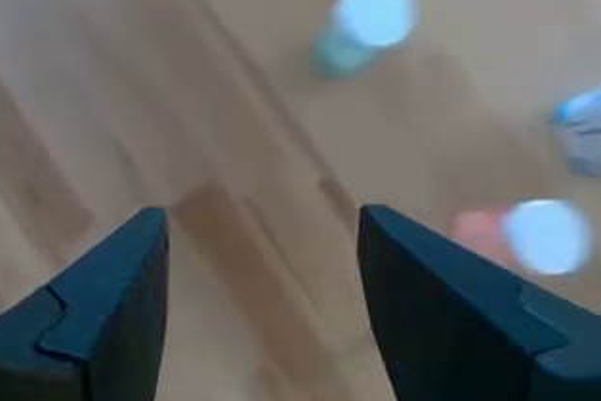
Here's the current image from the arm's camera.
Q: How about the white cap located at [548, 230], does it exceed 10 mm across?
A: yes
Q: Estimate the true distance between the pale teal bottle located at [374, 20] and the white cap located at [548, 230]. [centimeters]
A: That's roughly 9.6 cm.
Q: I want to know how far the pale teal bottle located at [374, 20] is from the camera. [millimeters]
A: It's roughly 224 mm from the lens.
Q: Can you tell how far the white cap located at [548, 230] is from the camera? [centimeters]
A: Around 21.7 cm.
